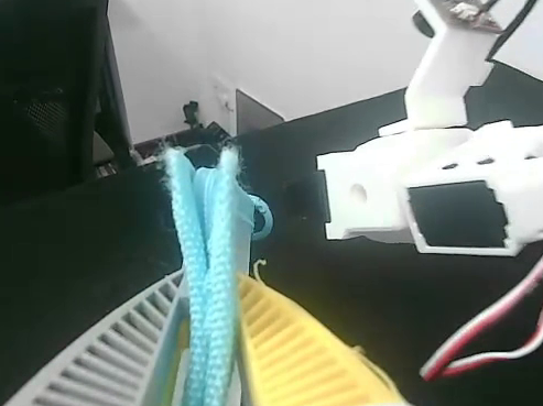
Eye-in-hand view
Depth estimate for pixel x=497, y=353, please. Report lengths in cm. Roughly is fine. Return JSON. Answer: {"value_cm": 34}
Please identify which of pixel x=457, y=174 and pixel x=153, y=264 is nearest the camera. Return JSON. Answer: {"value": "pixel x=457, y=174"}
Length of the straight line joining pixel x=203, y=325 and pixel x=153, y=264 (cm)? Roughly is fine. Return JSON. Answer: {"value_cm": 32}
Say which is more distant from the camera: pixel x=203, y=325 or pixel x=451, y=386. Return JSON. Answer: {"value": "pixel x=451, y=386"}
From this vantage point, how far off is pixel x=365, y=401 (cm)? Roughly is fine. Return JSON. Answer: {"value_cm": 8}
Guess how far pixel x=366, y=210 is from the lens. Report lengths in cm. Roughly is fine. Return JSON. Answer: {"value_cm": 22}
